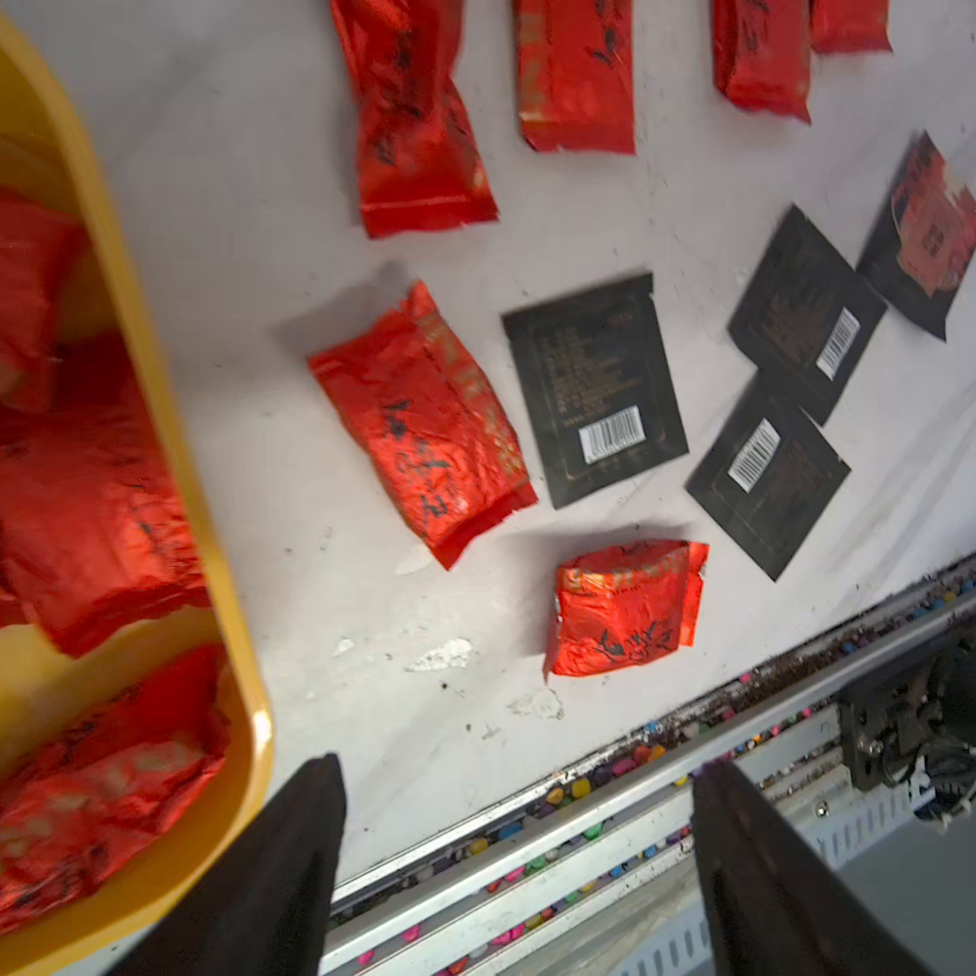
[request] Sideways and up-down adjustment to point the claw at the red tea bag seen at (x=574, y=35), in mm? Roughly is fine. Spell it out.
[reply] twenty-one millimetres to the right, one hundred forty millimetres up
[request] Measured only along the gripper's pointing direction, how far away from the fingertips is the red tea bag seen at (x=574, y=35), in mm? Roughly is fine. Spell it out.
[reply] two hundred twenty-one millimetres
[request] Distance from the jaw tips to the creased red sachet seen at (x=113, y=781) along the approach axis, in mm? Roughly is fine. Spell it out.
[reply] fifty millimetres
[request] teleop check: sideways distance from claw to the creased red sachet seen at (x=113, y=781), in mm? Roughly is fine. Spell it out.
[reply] one hundred twenty-eight millimetres to the left
